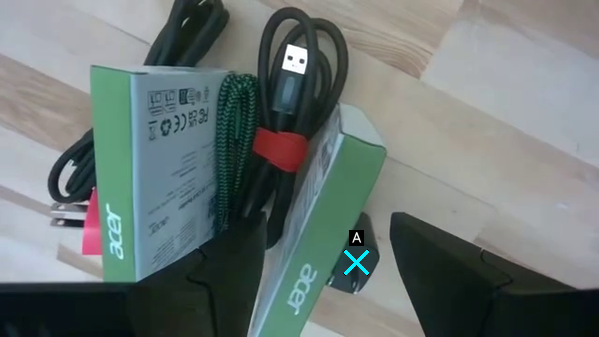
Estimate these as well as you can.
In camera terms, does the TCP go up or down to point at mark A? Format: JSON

{"answer": "down"}

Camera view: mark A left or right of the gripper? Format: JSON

{"answer": "right"}

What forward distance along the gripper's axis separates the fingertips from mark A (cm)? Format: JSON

{"answer_cm": 3.4}

